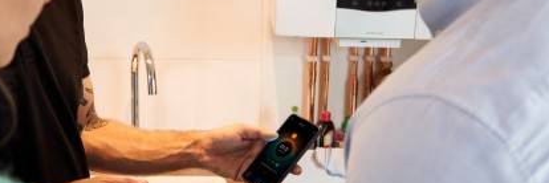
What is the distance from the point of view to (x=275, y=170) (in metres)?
1.05

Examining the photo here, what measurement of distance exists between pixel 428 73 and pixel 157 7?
1026 mm

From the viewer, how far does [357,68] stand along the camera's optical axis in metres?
1.53

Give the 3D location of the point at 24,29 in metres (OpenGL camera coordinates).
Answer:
(-0.18, 0.04, -0.46)

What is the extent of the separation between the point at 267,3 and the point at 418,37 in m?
0.35

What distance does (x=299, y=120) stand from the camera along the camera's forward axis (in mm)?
1107

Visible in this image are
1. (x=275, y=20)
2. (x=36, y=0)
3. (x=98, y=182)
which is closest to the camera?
(x=36, y=0)

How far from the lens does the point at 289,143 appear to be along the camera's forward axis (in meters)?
1.08

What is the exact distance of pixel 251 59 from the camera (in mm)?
1506

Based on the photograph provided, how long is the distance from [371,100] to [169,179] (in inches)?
35.0

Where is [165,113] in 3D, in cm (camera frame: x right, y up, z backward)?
(-27, -5, -154)

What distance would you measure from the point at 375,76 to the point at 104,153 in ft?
2.38

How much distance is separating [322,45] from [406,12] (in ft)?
0.74

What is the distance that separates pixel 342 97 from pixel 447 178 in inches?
41.7

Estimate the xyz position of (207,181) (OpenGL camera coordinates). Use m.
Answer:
(-0.14, -0.19, -1.36)

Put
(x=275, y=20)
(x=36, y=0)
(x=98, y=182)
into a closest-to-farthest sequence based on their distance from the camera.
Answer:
(x=36, y=0) < (x=98, y=182) < (x=275, y=20)

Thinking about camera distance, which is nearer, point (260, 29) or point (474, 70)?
point (474, 70)

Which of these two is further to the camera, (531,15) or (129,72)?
(129,72)

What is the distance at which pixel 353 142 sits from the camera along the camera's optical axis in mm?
578

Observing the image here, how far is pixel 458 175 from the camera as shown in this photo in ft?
1.63

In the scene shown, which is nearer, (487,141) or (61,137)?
(487,141)

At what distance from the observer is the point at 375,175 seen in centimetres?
53

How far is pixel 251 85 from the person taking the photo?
5.02ft
